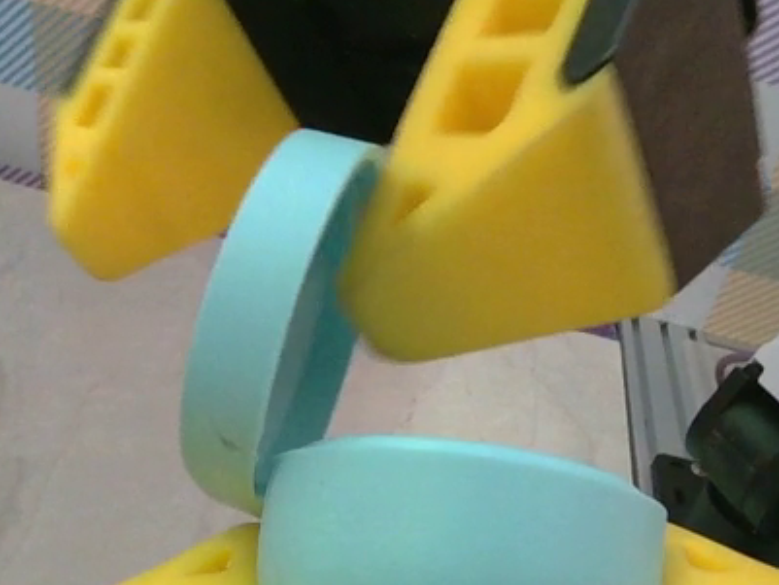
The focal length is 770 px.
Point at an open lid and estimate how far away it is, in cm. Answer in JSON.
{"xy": [276, 315], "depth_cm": 7.2}
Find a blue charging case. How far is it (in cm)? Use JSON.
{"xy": [451, 558], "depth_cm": 5.7}
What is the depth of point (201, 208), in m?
0.152
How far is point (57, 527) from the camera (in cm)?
42.7
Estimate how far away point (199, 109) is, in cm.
14.9
